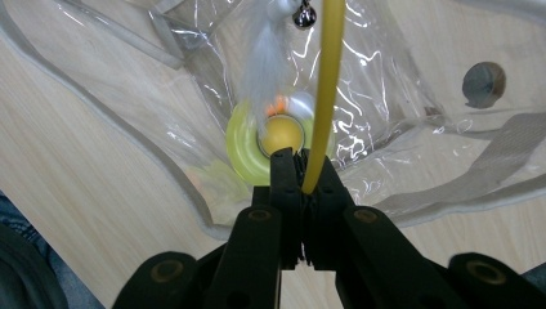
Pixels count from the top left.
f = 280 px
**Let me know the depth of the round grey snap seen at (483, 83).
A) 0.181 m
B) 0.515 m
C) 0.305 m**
C

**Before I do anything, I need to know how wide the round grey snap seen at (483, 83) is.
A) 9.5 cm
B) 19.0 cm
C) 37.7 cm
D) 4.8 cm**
D

